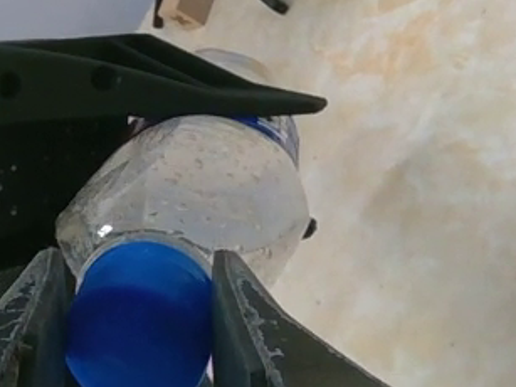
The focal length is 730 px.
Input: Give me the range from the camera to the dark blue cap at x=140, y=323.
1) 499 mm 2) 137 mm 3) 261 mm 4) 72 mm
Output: 2
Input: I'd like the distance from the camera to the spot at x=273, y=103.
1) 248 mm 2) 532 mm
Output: 1
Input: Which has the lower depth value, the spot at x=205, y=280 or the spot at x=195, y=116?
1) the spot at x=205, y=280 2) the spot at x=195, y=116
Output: 1
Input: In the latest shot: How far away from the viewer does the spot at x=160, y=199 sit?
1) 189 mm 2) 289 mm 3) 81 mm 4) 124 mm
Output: 1
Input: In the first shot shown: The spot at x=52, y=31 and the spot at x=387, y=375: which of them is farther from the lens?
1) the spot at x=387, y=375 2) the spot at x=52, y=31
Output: 2
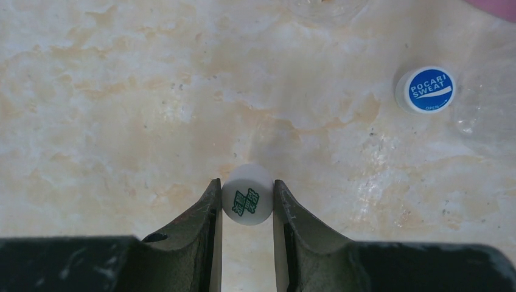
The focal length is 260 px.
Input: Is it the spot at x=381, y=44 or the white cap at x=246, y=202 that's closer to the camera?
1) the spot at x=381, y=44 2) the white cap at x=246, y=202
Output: 2
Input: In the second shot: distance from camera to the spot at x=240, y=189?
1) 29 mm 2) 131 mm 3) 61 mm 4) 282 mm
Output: 2
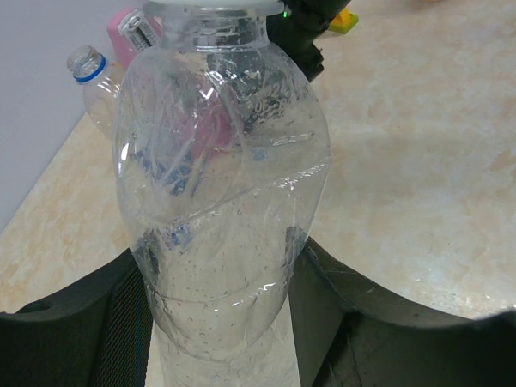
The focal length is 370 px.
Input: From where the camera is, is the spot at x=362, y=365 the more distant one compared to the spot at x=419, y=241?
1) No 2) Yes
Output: 1
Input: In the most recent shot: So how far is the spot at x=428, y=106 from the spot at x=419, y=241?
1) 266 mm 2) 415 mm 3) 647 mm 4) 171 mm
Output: 4
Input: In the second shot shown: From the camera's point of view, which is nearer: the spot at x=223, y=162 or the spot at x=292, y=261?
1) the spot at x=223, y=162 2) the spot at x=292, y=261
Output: 2
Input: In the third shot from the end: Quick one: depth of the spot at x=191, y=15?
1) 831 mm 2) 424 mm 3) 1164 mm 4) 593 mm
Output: 4
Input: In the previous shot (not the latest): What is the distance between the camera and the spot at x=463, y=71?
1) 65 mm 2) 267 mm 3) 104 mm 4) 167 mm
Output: 4
